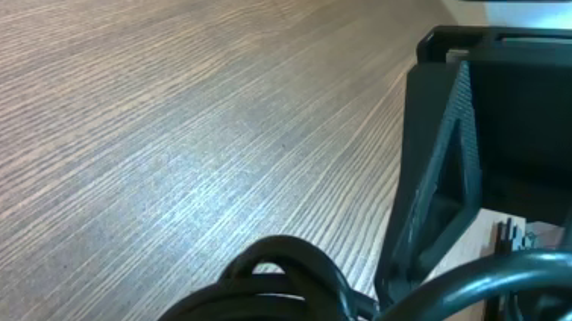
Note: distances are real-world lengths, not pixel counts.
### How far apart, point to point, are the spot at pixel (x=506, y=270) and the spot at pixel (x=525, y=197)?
around 10.0 cm

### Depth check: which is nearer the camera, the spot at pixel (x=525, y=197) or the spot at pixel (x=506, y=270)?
the spot at pixel (x=506, y=270)

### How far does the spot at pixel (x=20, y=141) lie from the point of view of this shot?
around 27.5 cm

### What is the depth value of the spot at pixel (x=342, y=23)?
around 56.2 cm

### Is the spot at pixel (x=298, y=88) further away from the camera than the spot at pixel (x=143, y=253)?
yes

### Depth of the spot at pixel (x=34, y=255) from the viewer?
around 25.1 cm

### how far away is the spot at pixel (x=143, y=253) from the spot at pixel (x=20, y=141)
around 8.4 cm

